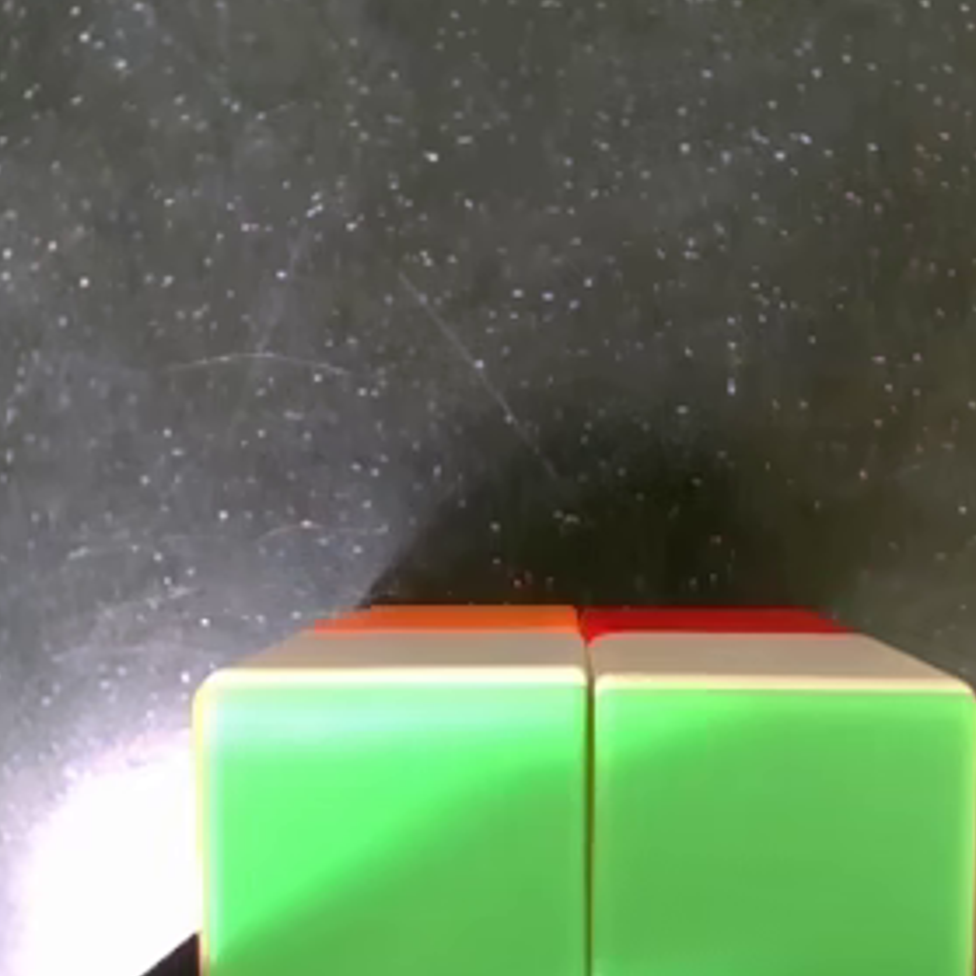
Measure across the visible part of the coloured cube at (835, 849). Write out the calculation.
Real size ≈ 2.5 cm
Endpoints: (593, 846), (974, 852)
Size in the image = √((974 − 593)² + (852 − 846)²) = 381 px
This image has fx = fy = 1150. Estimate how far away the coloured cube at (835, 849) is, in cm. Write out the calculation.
Distance = focal length × real size / size in the image = 1150 × 2.5 / 381 = 7.5 cm
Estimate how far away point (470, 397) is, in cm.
12.1
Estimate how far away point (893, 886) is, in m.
0.075
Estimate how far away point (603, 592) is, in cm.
12.1
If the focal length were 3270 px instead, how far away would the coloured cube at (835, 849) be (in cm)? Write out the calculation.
Distance = focal length × real size / size in the image = 3270 × 2.5 / 381 = 21.5 cm
